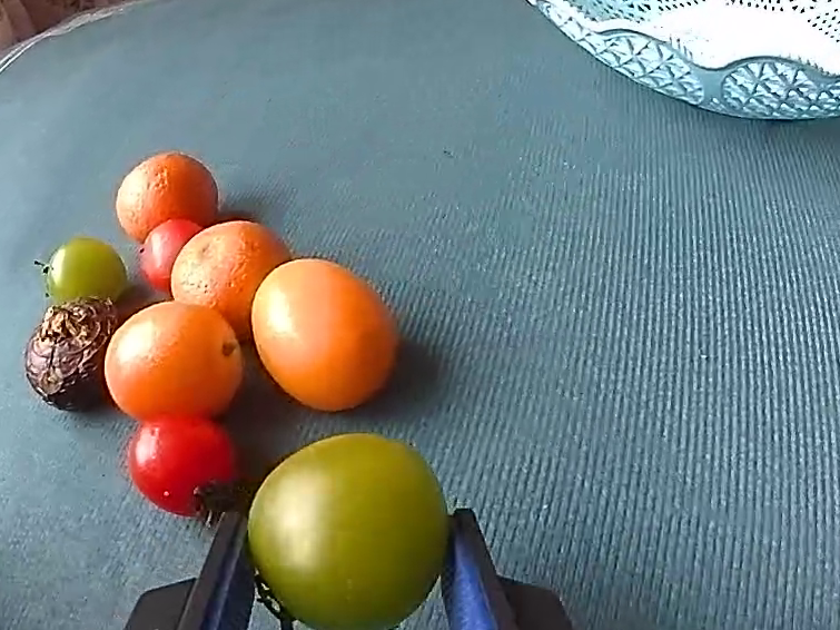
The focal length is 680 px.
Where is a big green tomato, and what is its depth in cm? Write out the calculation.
Pixel: (351, 518)
Endpoints: (298, 451), (407, 615)
Apparent span = √((407 − 298)² + (615 − 451)²) = 197 px
Actual span ≈ 3.2 cm
Distance from the camera = focal length × actual span ÷ apparent span = 680 × 3.2 ÷ 197 = 11.0 cm
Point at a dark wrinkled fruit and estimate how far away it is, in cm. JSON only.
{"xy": [66, 352], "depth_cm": 20.8}
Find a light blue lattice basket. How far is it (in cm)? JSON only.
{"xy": [783, 6], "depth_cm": 26.4}
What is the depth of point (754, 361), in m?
0.163
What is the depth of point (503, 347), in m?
0.190
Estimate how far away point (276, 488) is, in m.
0.109
